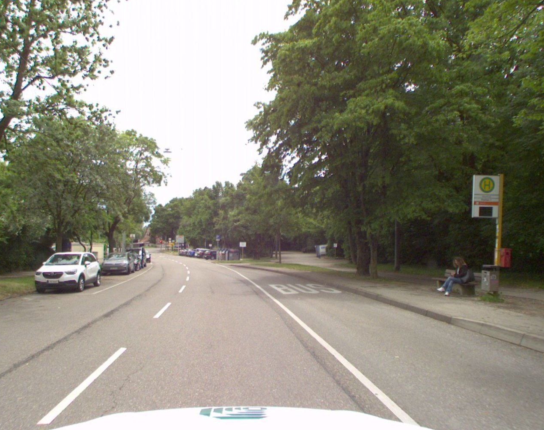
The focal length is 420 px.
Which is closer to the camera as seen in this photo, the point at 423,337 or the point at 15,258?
the point at 423,337

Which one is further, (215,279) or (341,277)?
(215,279)

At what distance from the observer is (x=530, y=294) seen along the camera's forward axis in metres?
14.0

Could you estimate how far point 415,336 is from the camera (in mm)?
7355

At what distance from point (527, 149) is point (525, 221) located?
3.17 m

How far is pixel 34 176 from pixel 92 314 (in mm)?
12097

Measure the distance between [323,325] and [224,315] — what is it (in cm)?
248

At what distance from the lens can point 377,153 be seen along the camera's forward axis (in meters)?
20.5

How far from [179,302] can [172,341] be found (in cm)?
568

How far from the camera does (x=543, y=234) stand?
18.7 m

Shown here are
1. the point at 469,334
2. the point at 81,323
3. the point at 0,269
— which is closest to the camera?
the point at 469,334

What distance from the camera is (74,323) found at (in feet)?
28.0

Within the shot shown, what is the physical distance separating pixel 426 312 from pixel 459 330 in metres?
1.81

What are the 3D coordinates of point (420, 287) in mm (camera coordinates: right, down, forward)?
(5401, 2714, 15978)

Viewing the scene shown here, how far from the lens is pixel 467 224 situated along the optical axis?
27296 millimetres

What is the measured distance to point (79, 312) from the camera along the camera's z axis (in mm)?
10278

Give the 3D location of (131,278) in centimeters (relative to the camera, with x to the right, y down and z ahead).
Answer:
(-820, 362, 2300)

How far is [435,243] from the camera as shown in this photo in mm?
30181

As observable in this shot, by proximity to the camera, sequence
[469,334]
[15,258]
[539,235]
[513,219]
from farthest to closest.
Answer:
[15,258], [513,219], [539,235], [469,334]

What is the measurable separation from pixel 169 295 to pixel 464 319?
9.30 m

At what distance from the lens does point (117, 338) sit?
277 inches

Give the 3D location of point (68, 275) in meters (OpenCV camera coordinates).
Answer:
(-7.78, 2.25, 14.88)

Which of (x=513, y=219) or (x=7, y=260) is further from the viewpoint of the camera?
(x=7, y=260)
